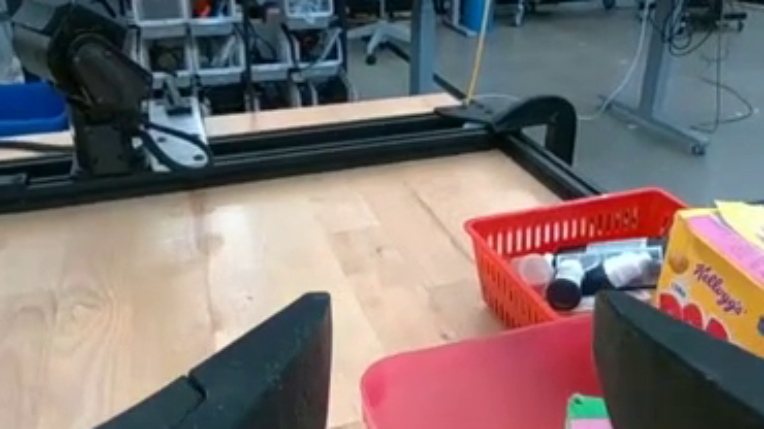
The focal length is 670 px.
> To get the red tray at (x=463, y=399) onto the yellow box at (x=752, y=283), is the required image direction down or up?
up
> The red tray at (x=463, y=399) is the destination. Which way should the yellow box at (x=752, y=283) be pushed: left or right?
left
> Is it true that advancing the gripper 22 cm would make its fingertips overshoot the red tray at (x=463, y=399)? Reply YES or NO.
YES
